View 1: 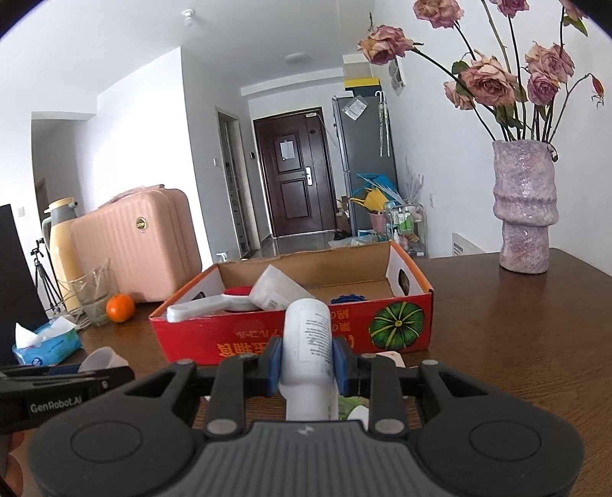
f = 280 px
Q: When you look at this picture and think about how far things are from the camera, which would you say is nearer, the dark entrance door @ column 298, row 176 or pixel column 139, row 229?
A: pixel column 139, row 229
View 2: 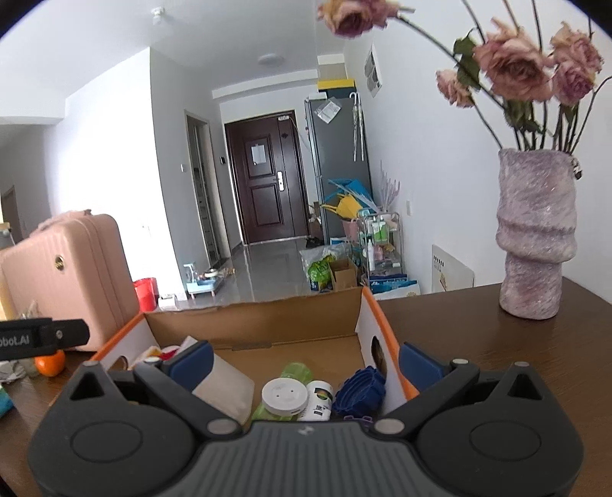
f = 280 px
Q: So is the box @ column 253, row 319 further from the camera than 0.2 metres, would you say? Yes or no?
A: yes
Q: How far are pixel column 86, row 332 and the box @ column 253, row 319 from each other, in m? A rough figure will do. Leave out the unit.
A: 0.2
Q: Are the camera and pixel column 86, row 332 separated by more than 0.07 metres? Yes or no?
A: yes
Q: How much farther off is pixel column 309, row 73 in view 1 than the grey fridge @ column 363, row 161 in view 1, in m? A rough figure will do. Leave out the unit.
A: 0.8
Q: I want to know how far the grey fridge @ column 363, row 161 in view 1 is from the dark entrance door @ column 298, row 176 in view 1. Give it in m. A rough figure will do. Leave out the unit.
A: 1.9
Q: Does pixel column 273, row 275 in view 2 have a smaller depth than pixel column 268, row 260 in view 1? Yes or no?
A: no
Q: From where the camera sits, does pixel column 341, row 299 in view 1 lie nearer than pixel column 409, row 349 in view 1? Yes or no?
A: no
